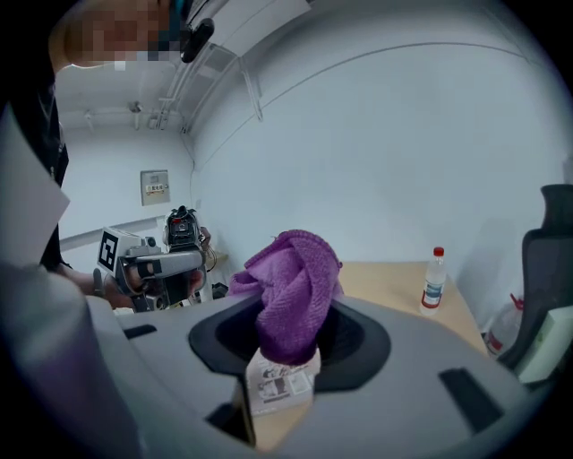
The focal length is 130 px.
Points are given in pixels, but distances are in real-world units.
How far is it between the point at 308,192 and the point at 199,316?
0.973 meters

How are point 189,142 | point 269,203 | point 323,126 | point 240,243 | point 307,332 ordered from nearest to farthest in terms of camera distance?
point 307,332 → point 323,126 → point 269,203 → point 240,243 → point 189,142

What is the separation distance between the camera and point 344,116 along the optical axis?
0.700m

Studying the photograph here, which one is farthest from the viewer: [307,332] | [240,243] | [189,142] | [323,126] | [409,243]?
[189,142]

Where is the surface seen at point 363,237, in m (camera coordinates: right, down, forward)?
(0.464, 0.076, 0.803)

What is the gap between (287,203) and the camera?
1.089 metres

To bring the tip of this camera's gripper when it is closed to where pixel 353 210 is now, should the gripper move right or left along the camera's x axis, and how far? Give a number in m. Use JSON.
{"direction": "right", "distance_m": 0.404}

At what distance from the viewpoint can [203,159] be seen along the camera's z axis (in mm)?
1822

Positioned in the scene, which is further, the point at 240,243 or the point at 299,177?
the point at 240,243

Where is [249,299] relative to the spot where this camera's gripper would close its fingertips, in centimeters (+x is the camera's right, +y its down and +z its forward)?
(-2.0, -0.5, -2.8)

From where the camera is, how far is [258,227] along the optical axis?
135.3cm

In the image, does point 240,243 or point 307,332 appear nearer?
point 307,332

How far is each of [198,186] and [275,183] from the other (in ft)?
5.936

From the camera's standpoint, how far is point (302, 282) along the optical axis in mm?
69

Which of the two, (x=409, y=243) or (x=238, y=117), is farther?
(x=238, y=117)

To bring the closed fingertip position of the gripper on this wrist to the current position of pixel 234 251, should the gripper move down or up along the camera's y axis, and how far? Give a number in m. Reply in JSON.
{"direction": "down", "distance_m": 0.303}

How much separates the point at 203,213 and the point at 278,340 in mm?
2567

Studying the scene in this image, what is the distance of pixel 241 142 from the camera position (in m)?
1.272

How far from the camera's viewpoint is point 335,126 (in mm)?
750

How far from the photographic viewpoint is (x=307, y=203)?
0.990 metres

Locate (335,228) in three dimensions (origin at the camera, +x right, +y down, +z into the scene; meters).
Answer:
(0.307, 0.020, 0.901)

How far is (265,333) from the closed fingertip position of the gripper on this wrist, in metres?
0.040

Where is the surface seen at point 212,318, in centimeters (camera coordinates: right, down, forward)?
(-4.0, 4.8, 5.5)

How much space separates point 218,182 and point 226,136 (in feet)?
1.971

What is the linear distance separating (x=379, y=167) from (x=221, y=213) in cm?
182.7

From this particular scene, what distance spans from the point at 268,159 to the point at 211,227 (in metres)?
1.544

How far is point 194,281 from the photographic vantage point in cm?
19.9
